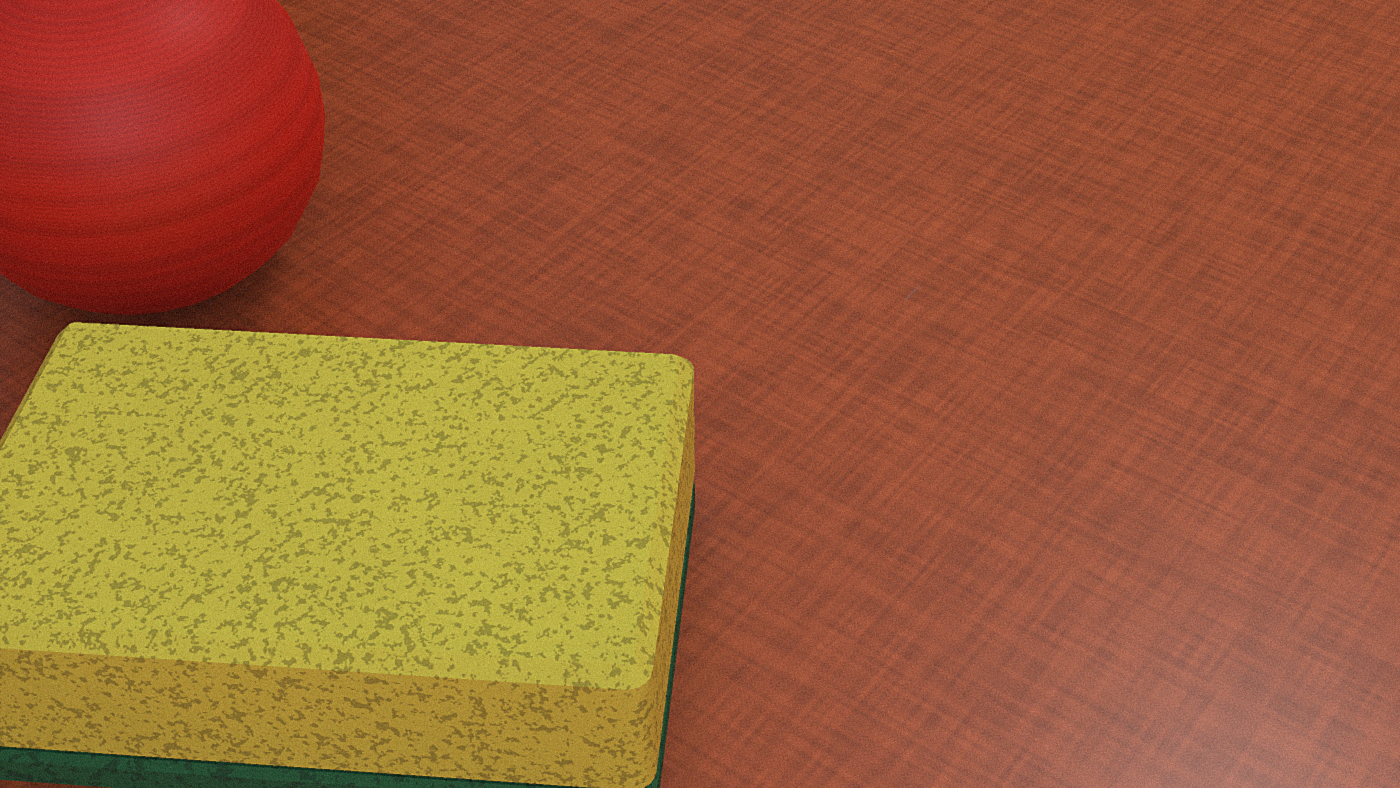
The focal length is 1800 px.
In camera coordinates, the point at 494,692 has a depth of 20.1 cm.
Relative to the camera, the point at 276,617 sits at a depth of 20.4 cm.
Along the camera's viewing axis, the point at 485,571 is 20.9 cm out.
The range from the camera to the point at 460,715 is 20.4 cm.
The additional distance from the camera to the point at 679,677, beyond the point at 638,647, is 3.3 cm.
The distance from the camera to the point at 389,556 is 21.1 cm.
